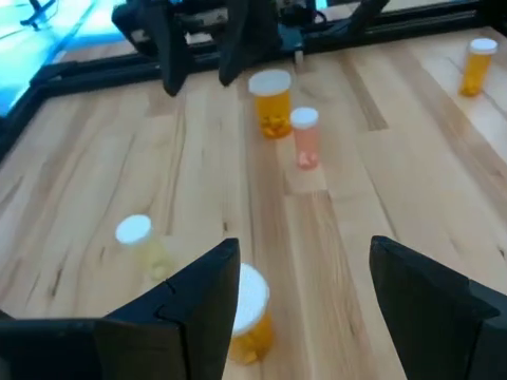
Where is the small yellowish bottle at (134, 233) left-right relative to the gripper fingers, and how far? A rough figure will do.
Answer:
Looks like 11 centimetres to the left.
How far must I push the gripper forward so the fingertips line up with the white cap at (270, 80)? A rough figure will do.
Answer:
29 centimetres in the pointing direction.
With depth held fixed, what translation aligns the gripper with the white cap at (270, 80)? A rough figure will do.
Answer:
1 centimetre to the left and 4 centimetres up should do it.
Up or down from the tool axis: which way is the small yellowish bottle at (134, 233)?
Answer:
In the end effector's frame, the vertical direction toward the small yellowish bottle at (134, 233) is down.
